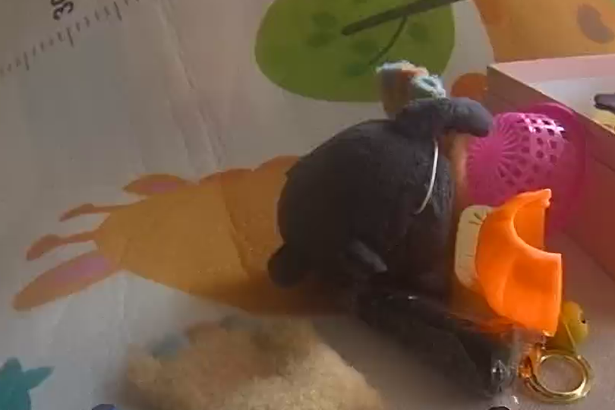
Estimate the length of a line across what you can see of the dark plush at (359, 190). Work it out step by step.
True size ≈ 7.0 cm
Edge pixels: (287, 179), (454, 205)
Size in the image = √((454 − 287)² + (205 − 179)²) = 169 px
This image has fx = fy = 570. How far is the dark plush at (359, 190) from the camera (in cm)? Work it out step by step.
Depth = focal length × true size ÷ size in the image = 570 × 7.0 ÷ 169 = 23.6 cm
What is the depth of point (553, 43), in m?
0.407
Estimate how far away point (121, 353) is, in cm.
23.6
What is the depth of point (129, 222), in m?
0.345
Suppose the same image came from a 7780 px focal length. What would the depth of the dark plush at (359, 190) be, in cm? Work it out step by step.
Depth = focal length × true size ÷ size in the image = 7780 × 7.0 ÷ 169 = 322.2 cm
